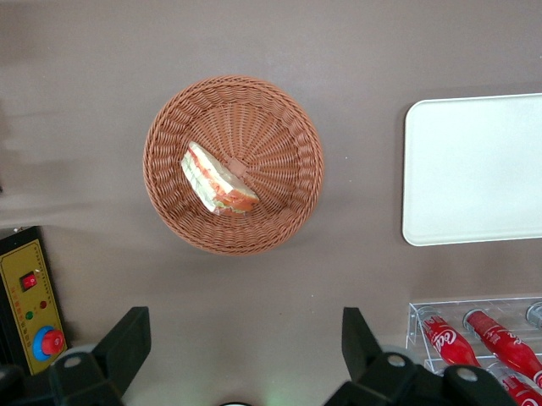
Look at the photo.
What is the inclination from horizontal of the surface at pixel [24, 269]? 89 degrees.
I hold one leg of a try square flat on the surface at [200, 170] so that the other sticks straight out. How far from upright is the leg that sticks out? 49 degrees.
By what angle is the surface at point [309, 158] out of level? 60 degrees.
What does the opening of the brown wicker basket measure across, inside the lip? 10.8 inches.
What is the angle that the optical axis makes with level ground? 78 degrees.
